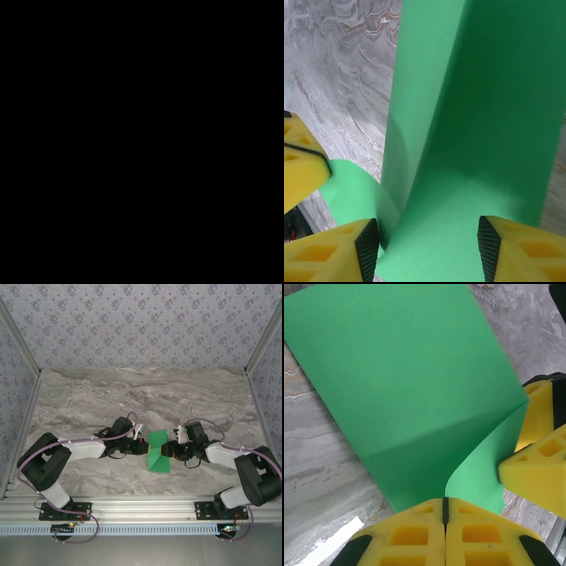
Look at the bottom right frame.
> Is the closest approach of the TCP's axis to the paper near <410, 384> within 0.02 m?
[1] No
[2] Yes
1
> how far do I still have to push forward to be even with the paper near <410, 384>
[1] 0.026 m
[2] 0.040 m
2
